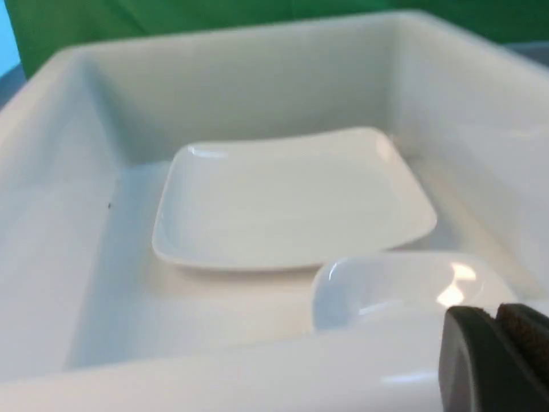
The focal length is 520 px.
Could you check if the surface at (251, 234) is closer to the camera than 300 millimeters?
no
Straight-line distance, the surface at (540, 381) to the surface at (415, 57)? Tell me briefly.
Roughly 512 millimeters in a straight line.
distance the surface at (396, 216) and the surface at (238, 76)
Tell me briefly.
Just about 236 millimeters.
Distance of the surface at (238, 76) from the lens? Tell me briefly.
Somewhere near 575 millimeters.
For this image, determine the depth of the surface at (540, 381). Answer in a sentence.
That's 88 millimeters.
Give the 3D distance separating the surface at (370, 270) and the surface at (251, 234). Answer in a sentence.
My estimate is 125 millimeters.
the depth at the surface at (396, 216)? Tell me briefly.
Depth: 481 millimeters.
